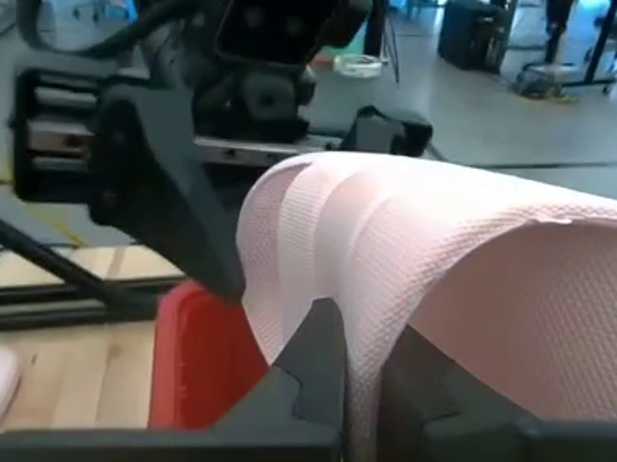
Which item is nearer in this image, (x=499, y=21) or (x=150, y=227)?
(x=150, y=227)

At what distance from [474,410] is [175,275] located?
0.75 m

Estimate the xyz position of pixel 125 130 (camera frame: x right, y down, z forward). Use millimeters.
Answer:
(-67, -37, 187)

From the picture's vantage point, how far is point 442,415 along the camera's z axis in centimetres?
6.1

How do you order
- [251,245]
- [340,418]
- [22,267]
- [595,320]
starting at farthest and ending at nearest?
[22,267] > [251,245] > [595,320] > [340,418]

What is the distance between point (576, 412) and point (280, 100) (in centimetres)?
17.2

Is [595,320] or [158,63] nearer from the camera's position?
[595,320]

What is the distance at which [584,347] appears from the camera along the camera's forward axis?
129 mm

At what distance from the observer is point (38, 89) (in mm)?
191

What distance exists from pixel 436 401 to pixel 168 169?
13.6cm

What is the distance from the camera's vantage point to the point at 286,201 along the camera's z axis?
6.29 inches

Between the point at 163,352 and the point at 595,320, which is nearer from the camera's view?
the point at 595,320

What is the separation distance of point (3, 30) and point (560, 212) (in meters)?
5.82

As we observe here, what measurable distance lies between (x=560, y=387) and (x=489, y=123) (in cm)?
397.0

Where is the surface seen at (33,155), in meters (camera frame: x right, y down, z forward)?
(-0.108, -0.030, 0.199)

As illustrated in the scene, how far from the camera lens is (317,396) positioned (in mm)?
65

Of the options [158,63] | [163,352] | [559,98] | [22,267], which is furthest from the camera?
[559,98]

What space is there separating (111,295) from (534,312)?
0.64 m

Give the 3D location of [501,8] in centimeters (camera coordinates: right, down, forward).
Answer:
(181.0, -209.2, 478.7)

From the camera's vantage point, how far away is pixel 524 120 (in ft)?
12.76

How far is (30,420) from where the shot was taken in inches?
22.33

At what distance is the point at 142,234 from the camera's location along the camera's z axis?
195 mm

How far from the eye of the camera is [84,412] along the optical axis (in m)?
0.58
